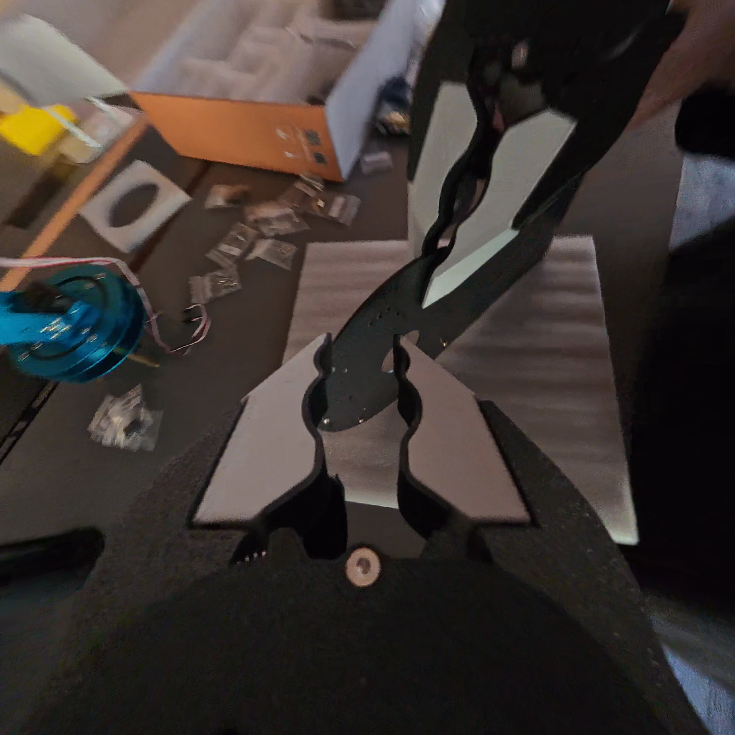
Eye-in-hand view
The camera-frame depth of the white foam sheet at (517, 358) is 290 millimetres.
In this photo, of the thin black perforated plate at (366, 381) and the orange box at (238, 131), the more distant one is the orange box.
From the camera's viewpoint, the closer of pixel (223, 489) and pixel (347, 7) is pixel (223, 489).
